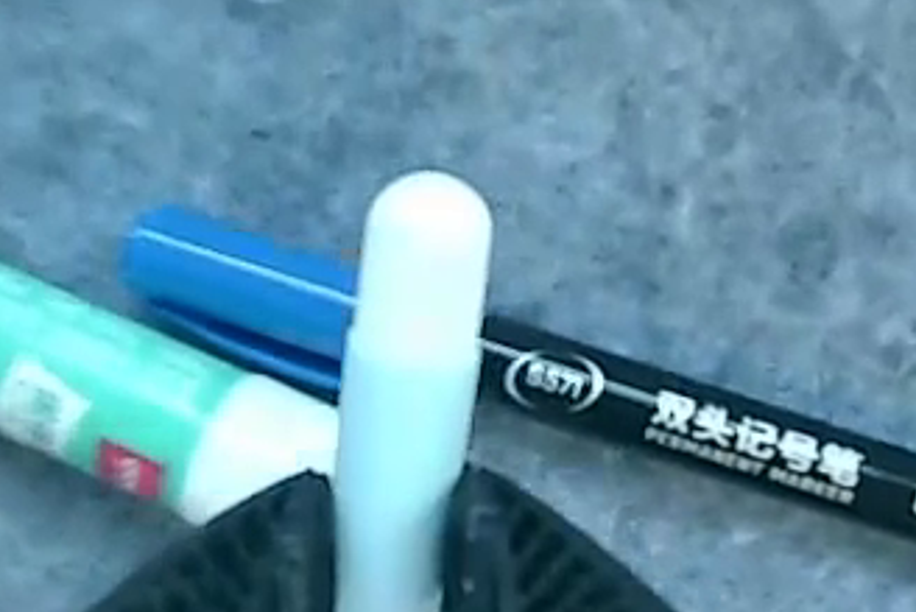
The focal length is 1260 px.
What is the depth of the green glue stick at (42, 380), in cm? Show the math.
True size ≈ 1.9 cm
Endpoints: (16, 440), (78, 299)
Apparent size = √((78 − 16)² + (440 − 299)²) = 154 px
Distance from the camera = focal length × true size ÷ apparent size = 1260 × 1.9 ÷ 154 = 15.5 cm
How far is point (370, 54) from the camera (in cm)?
15.6
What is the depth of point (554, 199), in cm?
15.3
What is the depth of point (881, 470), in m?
0.140
